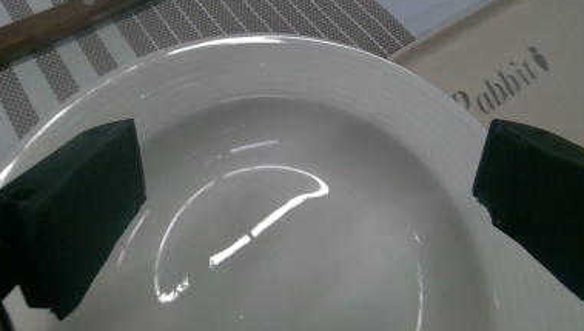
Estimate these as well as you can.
Taking the plate seen at 285,208 as the reference, pixel 572,10 is farther away by 85 mm.
Ranking pixel 364,240 and pixel 529,60 by depth, the farther comes out as pixel 529,60.
The camera sees pixel 99,208 at a depth of 70 mm.
